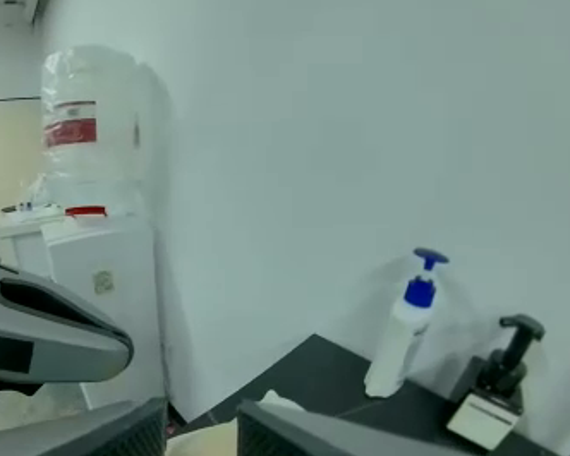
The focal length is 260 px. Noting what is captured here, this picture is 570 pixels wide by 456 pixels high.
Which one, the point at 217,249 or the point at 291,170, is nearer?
the point at 291,170

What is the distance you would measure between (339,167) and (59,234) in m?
0.626

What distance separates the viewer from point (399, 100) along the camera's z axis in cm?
31.2

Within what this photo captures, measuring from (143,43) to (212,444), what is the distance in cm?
87.4

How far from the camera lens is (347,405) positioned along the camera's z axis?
25.5cm

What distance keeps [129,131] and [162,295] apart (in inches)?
19.01

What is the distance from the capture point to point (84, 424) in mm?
51

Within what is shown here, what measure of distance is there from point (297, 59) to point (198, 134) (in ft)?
0.817

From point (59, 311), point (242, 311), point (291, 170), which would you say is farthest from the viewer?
point (242, 311)

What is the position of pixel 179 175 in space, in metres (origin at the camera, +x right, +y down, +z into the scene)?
(-0.236, -0.129, 0.570)

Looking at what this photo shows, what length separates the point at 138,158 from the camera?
64.6cm

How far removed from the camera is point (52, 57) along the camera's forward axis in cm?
43.6

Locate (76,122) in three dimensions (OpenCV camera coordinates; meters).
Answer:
(-0.459, -0.277, 0.472)

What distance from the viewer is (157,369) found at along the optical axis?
0.715 m

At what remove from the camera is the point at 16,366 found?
2.39 inches

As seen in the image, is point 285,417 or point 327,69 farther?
point 327,69

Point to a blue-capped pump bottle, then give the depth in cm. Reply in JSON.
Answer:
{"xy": [404, 328], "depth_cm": 25.6}

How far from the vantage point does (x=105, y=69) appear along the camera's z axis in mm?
511

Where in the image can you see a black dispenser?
[498,379]
